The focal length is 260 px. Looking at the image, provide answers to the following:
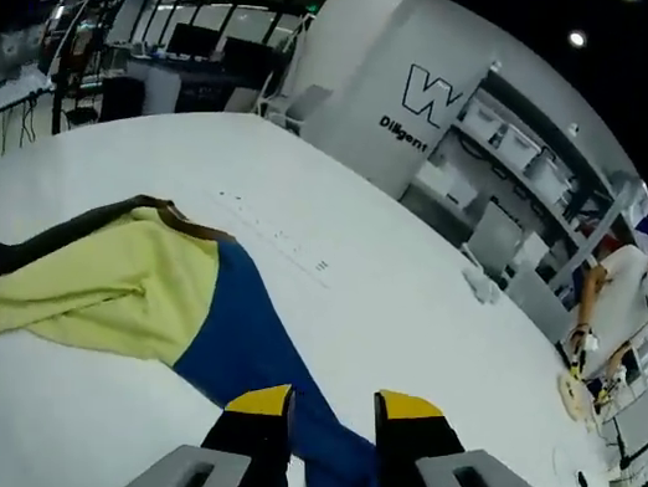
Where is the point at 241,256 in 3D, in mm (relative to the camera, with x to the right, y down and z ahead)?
(-109, 16, 336)

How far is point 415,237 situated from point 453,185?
148.4 cm

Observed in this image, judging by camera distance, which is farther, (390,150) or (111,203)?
(390,150)

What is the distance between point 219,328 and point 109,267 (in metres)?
0.145

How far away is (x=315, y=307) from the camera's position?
1.146ft

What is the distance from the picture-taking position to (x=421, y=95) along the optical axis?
2078mm

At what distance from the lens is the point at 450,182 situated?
179.3 centimetres

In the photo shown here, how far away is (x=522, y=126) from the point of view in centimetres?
173.3

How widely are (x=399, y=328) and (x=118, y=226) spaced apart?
43.6 cm

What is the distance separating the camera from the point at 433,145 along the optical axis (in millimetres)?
1668

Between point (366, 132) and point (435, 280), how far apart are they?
2.176 m

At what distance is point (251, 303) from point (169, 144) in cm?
47.2

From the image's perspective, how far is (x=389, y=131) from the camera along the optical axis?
2.325m

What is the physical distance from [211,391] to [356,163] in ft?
8.438

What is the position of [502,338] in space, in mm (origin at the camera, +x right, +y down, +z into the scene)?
(477, 240, 548)

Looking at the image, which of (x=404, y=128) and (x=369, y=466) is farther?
(x=404, y=128)

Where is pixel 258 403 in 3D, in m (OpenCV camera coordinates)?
(-0.026, 0.061, 0.086)

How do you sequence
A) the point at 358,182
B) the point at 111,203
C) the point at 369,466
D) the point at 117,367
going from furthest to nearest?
the point at 358,182 > the point at 111,203 > the point at 369,466 > the point at 117,367

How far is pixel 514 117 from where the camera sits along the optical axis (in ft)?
5.692

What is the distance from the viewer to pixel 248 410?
80 millimetres

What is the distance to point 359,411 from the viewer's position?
0.824ft

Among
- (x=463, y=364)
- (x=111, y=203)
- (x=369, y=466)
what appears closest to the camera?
(x=369, y=466)

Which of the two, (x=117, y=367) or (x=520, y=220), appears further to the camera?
(x=520, y=220)
